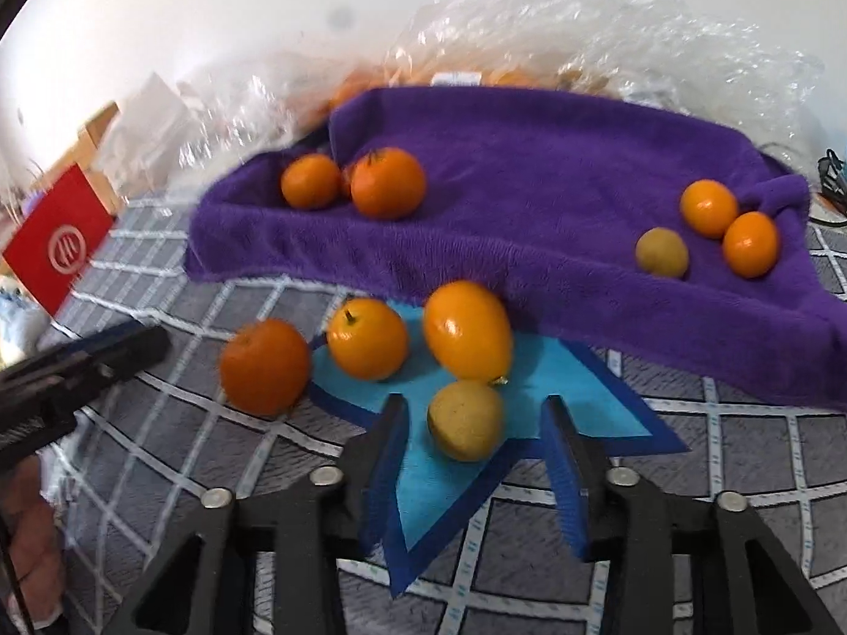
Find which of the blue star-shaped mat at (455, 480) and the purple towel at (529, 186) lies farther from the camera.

The purple towel

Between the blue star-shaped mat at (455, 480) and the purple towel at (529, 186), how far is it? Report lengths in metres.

About 0.173 metres

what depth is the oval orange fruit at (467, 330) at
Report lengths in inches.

About 5.1 inches

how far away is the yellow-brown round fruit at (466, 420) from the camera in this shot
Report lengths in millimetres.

About 114 millimetres

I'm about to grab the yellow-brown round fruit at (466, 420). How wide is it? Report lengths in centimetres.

About 2.5 centimetres

